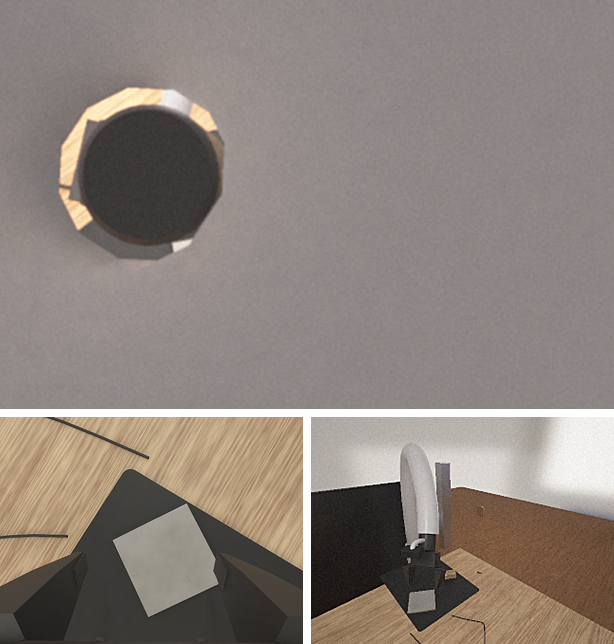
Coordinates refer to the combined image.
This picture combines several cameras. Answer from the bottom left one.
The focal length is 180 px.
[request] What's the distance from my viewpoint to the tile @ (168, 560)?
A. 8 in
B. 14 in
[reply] A
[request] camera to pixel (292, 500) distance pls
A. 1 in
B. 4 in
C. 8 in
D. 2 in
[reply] C
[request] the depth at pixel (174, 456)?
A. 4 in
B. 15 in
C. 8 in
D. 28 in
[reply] C
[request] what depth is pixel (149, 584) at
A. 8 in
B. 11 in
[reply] A
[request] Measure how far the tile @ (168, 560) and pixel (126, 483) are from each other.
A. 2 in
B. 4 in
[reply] B
